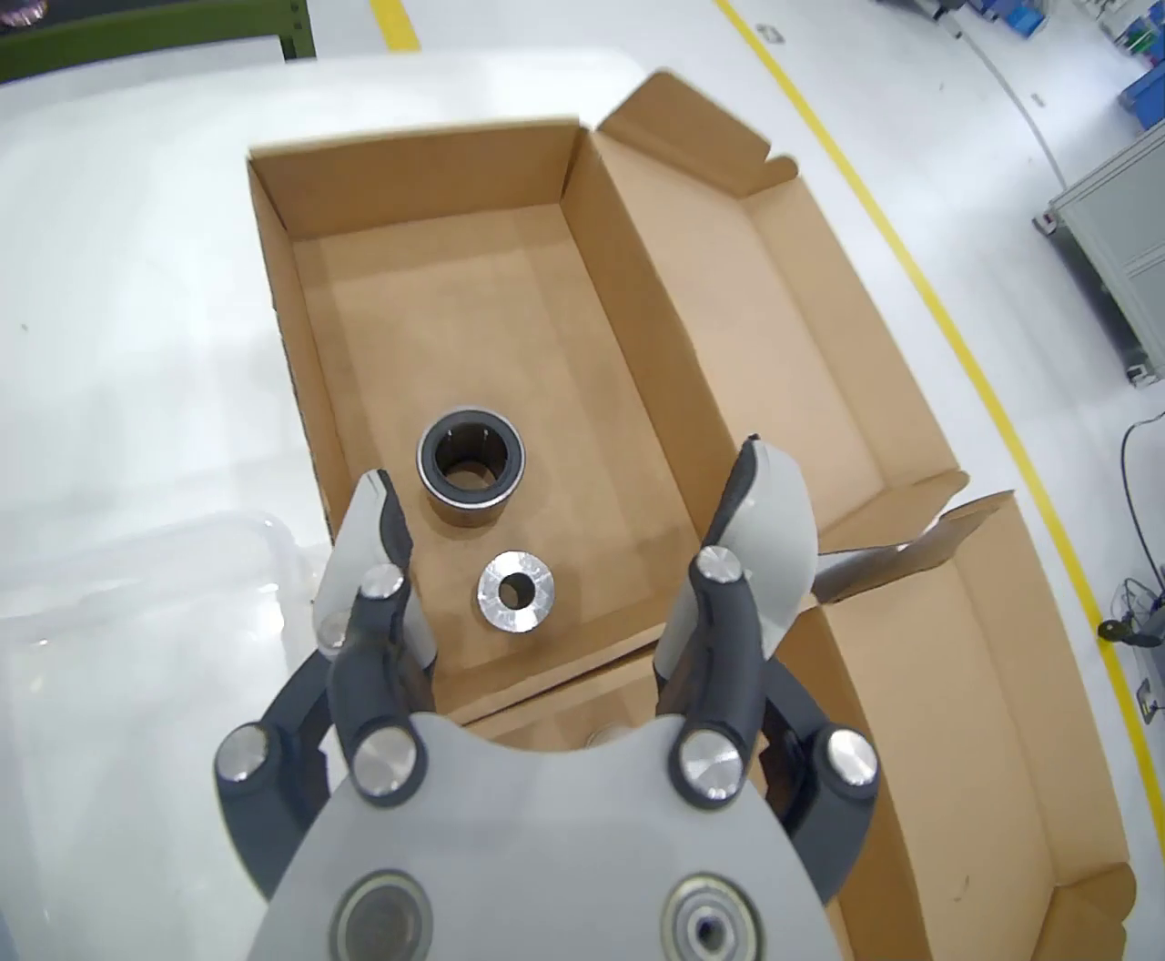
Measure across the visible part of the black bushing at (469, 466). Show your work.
Physical size ≈ 4.9 cm
Edge pixels: (425, 487), (522, 442)
Apparent size = √((522 - 425)² + (487 - 442)²) = 107 px
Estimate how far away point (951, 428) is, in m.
1.269
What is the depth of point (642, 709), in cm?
25.7
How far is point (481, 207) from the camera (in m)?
0.324
